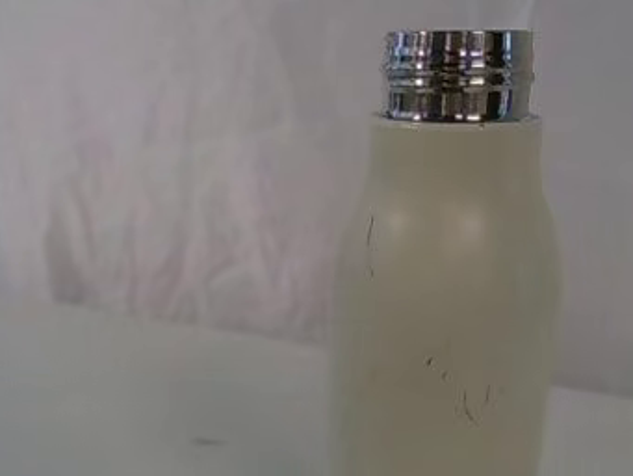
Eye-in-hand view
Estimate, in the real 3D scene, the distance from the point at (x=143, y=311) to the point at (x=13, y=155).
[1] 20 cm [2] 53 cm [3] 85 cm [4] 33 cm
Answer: 1
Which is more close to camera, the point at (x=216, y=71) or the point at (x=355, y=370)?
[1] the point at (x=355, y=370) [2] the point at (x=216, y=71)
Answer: 1
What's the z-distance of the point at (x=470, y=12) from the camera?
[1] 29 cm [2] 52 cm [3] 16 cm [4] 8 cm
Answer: 2
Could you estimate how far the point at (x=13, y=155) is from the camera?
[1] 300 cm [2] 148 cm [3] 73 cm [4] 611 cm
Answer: 3
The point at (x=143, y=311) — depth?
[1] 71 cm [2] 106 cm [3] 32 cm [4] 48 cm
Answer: 1
